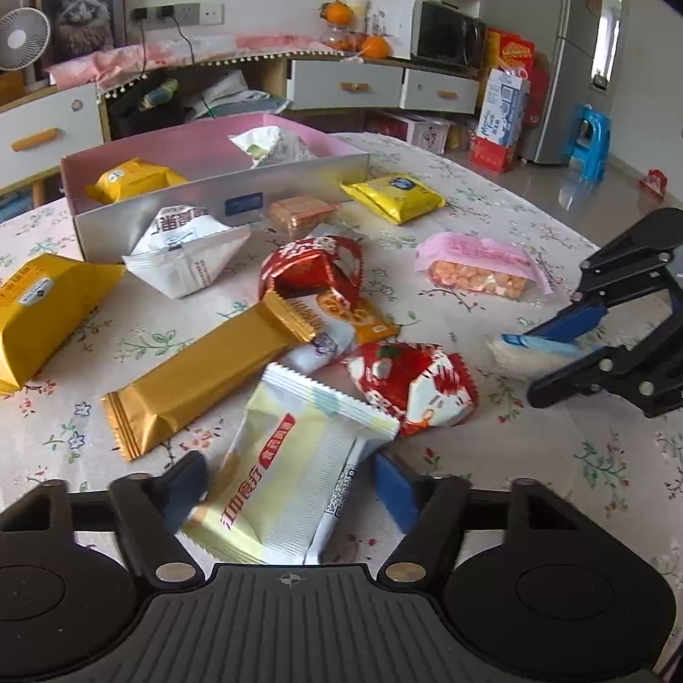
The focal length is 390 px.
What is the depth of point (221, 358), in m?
0.182
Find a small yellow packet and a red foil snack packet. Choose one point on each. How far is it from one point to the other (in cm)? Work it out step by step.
Small yellow packet: pixel (21, 326), depth ~ 17.1 cm
Red foil snack packet: pixel (421, 385), depth ~ 15.7 cm
Gap across the image ~ 19.8 cm
Depth gap = 17.1 - 15.7 = 1.4 cm
Total distance = sqrt(gap across the image**2 + depth gap**2) = sqrt(19.8**2 + 1.4**2) = 19.8 cm
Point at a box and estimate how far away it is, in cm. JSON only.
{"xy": [503, 110], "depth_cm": 118.7}
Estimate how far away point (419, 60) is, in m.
1.077
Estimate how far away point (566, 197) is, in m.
1.380
